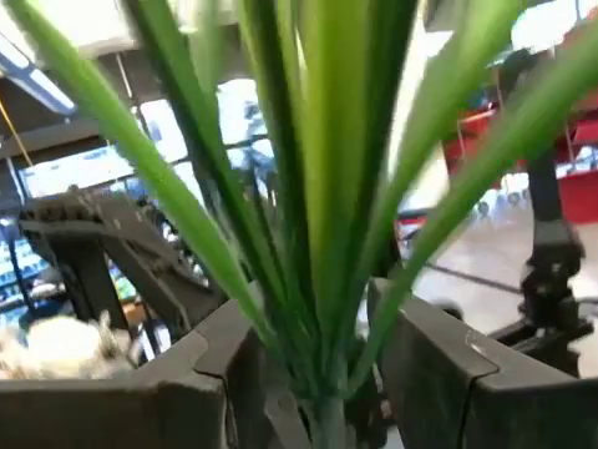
Input: 900 cm — is the spot at column 34, row 140 closer than that to the camera?
1) No
2) Yes
Output: 2
Input: Check whether the distance from the camera to the spot at column 198, row 304 exceeds 17 cm.
1) Yes
2) No
Output: 1
Input: Report the point-to-point distance between the spot at column 198, row 304 and the spot at column 6, row 95.
1) 643 cm
2) 451 cm
Output: 2
Input: Is the spot at column 361, row 84 nearer to the camera than the spot at column 586, row 183, or the other way round?
1) the spot at column 586, row 183
2) the spot at column 361, row 84
Output: 2
Input: Figure out the depth difference between the spot at column 6, row 95 and the closer spot at column 364, row 156
1) 205 cm
2) 365 cm
Output: 2
Input: How far away from the viewer does the spot at column 328, row 172 sit?
1) 20 cm
2) 7 cm
3) 12 cm
4) 34 cm
Output: 2
Input: How far is the spot at column 34, row 140 located from the spot at column 364, row 156?
1) 649 cm
2) 460 cm
Output: 2
